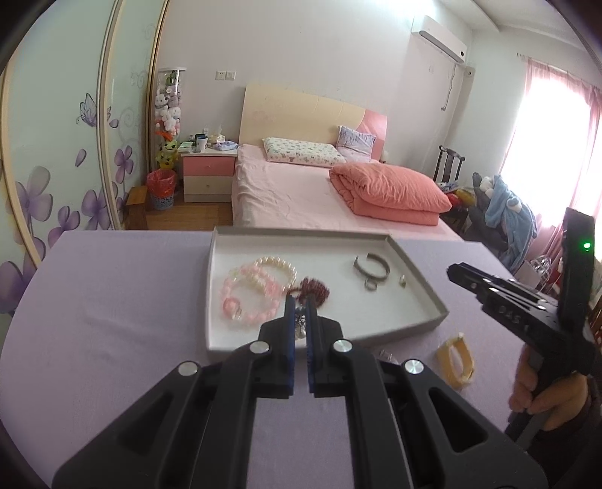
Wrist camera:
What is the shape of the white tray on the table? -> Rectangular
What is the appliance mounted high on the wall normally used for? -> It is normally used to cool the air in a room.
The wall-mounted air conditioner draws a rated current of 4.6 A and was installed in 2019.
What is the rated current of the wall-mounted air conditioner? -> 4.6 A
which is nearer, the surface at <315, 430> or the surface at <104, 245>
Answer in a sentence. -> The nearer to the camera, of the surface at <315, 430> and the surface at <104, 245>, is the surface at <315, 430>.
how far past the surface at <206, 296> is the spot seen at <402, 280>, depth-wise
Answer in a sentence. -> The offset in depth of the spot seen at <402, 280> relative to the surface at <206, 296> is 5.1 in.
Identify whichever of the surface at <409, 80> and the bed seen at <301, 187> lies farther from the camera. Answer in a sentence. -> In this photo, of the surface at <409, 80> and the bed seen at <301, 187>, the more distant one is the surface at <409, 80>.
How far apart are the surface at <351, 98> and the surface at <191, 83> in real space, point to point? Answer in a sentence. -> The estimated distance from the surface at <191, 83> to the surface at <351, 98> is 60.3 in.
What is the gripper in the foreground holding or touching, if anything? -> A small silver-coloured item
